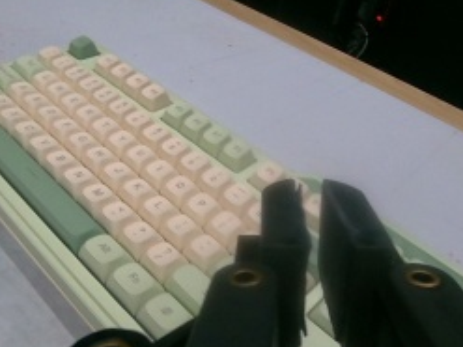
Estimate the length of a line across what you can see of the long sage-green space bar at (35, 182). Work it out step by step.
Physical size ≈ 1.6 cm
Opposite edges: (22, 196), (45, 174)
Apparent size = √((45 - 22)² + (196 - 174)²) = 32 px
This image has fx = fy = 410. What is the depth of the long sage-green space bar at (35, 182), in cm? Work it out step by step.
Depth = focal length × physical size / apparent size = 410 × 1.6 / 32 = 20.5 cm
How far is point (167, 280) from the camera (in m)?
0.19
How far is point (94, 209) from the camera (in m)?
0.21
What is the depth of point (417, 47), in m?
1.75
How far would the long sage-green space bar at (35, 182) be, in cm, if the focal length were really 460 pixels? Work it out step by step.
Depth = focal length × physical size / apparent size = 460 × 1.6 / 32 = 23.0 cm
